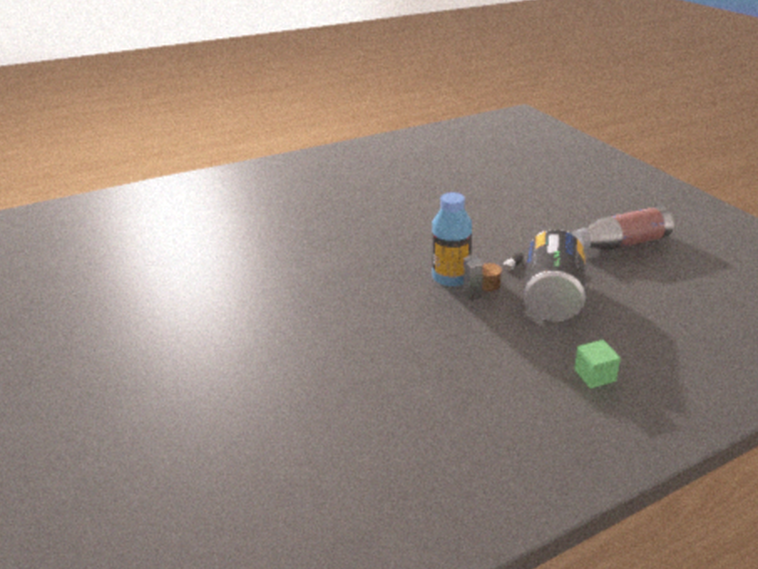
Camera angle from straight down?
56 degrees
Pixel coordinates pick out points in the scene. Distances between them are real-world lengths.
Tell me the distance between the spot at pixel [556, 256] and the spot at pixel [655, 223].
0.230 metres
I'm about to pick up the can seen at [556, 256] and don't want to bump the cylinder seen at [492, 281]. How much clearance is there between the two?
0.034 metres
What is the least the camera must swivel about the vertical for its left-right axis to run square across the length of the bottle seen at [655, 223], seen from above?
74 degrees
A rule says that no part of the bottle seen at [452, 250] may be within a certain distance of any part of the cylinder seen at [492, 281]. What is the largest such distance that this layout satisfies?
0.013 metres
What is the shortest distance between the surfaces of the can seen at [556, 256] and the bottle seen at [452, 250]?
0.075 metres
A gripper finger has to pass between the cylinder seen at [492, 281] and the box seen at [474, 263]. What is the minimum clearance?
0.007 metres
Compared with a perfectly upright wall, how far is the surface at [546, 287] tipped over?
1 degree
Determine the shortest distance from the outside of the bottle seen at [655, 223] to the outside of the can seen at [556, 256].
0.048 metres
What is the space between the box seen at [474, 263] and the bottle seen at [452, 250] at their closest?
0.016 metres
